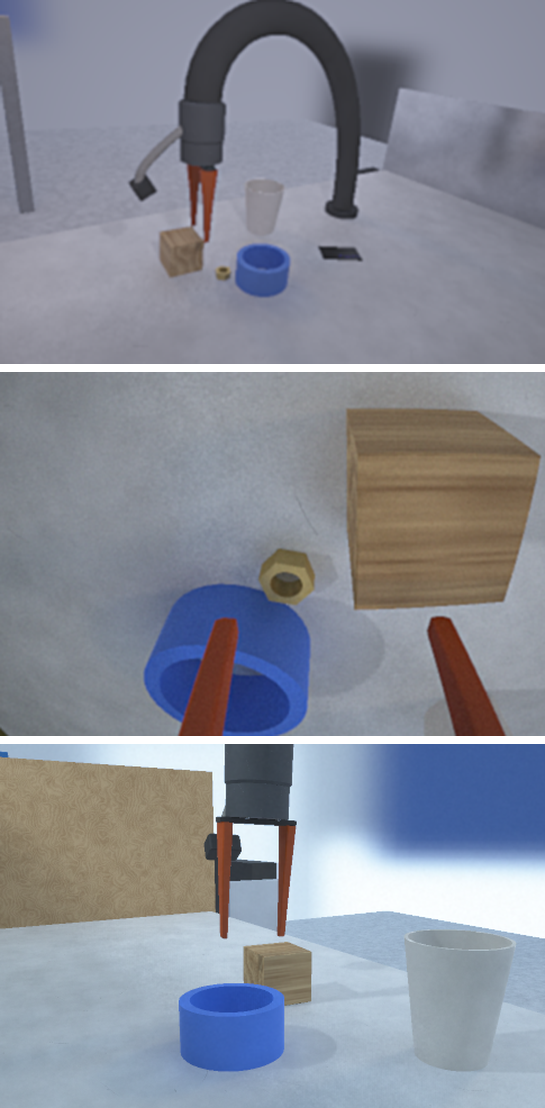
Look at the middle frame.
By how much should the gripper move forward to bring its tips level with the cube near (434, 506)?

about 1.9 cm

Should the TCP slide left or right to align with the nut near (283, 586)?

left

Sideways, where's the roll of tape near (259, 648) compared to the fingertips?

3.1 cm left

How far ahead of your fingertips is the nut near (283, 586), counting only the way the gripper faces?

about 7.8 cm

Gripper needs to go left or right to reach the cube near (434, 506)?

right

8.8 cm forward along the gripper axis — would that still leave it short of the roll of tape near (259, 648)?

no

